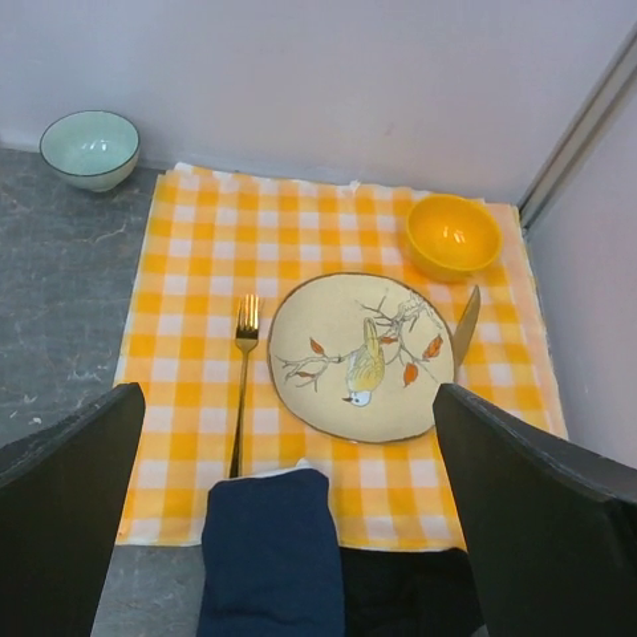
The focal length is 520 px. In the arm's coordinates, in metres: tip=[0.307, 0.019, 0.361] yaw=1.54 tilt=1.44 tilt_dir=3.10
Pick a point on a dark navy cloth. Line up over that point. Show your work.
Dark navy cloth: pixel (272, 560)
Going straight down, the gripper lands at: (257, 559)
Gap right in the picture ≈ 0.012 m
Gap up in the picture ≈ -0.002 m
Picture right, in the arm's axes = (cos(yaw), sin(yaw)) = (cos(1.54), sin(1.54)) = (0.031, 1.000)
Picture up, in the arm's axes = (-sin(yaw), cos(yaw)) = (-1.000, 0.031)
Move = gap right × picture right + gap up × picture up = 0.012 × (0.031, 1.000) + (-0.002) × (-1.000, 0.031) = (0.002, 0.012) m
New position = tip + move = (0.307, 0.019) + (0.002, 0.012) = (0.309, 0.031) m
Distance to move = √(0.002² + 0.012²) = 0.012 m
Lined up before the move (within 0.02 m)? 0.012 < 0.02, so yes
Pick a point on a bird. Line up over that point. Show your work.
Bird: pixel (366, 361)
Going straight down, the gripper lands at: (257, 559)
Gap right in the picture ≈ 0.108 m
Gap up in the picture ≈ 0.192 m
Picture right, in the arm's axes = (cos(yaw), sin(yaw)) = (cos(1.54), sin(1.54)) = (0.031, 1.000)
Picture up, in the arm's axes = (-sin(yaw), cos(yaw)) = (-1.000, 0.031)
Move = gap right × picture right + gap up × picture up = 0.108 × (0.031, 1.000) + 0.192 × (-1.000, 0.031) = (-0.189, 0.114) m
New position = tip + move = (0.307, 0.019) + (-0.189, 0.114) = (0.118, 0.133) m
Distance to move = √((-0.189)² + 0.114²) = 0.221 m
Lined up before the move (within 0.02 m)? 0.221 ≥ 0.02, so no
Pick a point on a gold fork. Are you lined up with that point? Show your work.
Gold fork: pixel (248, 305)
Going straight down, the gripper lands at: (257, 559)
Gap right in the picture ≈ -0.016 m
Gap up in the picture ≈ 0.257 m
Picture right, in the arm's axes = (cos(yaw), sin(yaw)) = (cos(1.54), sin(1.54)) = (0.031, 1.000)
Picture up, in the arm's axes = (-sin(yaw), cos(yaw)) = (-1.000, 0.031)
Move = gap right × picture right + gap up × picture up = -0.016 × (0.031, 1.000) + 0.257 × (-1.000, 0.031) = (-0.257, -0.008) m
New position = tip + move = (0.307, 0.019) + (-0.257, -0.008) = (0.050, 0.011) m
Distance to move = √((-0.257)² + (-0.008)²) = 0.257 m
Lined up (within 0.02 m)? 0.257 ≥ 0.02, so no
